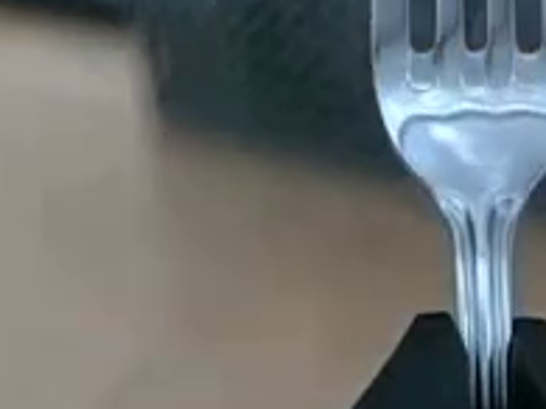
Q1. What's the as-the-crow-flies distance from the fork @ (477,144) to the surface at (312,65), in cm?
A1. about 31.7 cm

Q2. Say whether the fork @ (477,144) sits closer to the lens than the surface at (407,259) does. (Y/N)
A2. Y

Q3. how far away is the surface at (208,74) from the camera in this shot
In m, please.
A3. about 0.451 m

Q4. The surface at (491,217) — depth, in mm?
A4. about 105 mm

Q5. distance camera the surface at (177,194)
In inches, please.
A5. about 18.2 in

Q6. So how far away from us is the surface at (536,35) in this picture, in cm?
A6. about 11.5 cm

